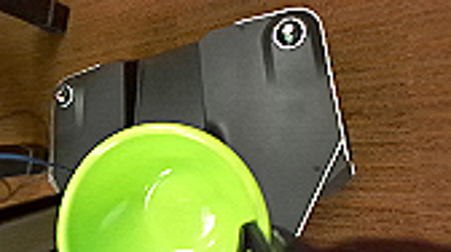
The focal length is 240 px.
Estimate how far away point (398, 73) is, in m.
0.51
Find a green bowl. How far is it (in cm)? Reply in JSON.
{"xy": [162, 194], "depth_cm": 16.9}
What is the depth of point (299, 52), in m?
0.42
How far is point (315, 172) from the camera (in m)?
0.38
